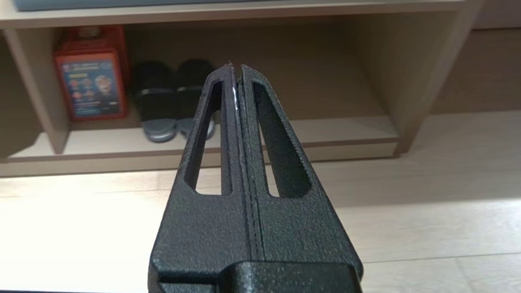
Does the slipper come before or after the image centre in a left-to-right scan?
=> Before.
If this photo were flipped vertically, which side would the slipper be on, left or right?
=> Left.
